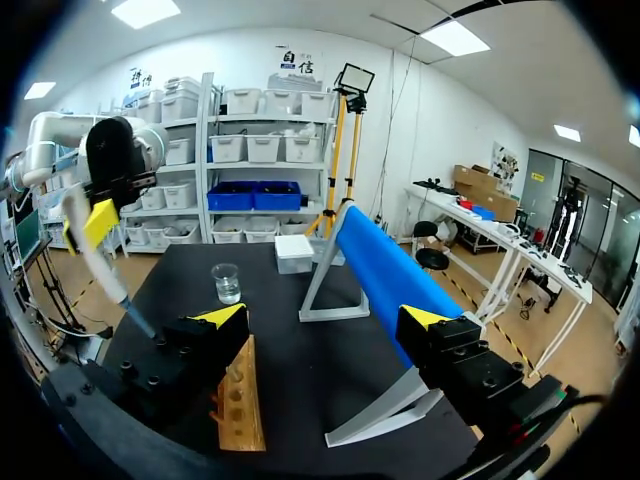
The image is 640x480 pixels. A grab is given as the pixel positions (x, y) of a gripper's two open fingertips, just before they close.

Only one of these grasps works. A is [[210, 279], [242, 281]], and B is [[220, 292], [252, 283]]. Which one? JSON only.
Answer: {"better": "A", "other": "slips"}

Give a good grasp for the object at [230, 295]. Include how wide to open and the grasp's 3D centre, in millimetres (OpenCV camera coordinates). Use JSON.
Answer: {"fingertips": [[209, 283], [243, 277]], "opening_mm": 87, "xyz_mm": [-233, 114, 458]}

